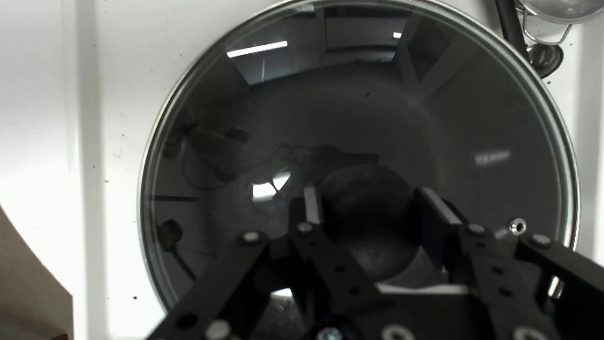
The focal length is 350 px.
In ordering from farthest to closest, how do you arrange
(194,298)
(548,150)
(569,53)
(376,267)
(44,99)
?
(44,99) → (569,53) → (548,150) → (376,267) → (194,298)

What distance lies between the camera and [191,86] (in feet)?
0.674

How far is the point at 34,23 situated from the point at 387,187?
0.344 metres

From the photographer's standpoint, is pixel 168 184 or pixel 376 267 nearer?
pixel 376 267

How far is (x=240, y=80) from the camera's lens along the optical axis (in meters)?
0.209

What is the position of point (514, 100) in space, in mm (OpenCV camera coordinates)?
(119, -40, 195)

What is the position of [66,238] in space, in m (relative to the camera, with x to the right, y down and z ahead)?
(-0.224, 0.064, 0.329)

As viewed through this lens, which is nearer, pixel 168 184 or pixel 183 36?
pixel 168 184

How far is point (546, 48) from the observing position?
0.878 ft

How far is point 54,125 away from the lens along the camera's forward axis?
1.043 feet

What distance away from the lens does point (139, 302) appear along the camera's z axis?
32.4cm

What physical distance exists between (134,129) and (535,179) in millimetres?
308

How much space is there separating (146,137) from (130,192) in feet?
0.173

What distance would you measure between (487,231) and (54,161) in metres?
0.358

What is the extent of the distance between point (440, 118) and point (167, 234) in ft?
0.563

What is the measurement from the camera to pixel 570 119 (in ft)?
0.986

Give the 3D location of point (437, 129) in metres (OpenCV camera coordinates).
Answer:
(0.079, -0.024, 0.202)

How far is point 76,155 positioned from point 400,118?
0.879 feet

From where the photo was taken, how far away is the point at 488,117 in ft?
0.651

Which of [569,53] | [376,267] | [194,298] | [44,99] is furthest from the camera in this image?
[44,99]

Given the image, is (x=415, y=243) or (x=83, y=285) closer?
(x=415, y=243)

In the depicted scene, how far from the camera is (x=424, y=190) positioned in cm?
16.4

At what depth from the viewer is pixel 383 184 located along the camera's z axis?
152 millimetres
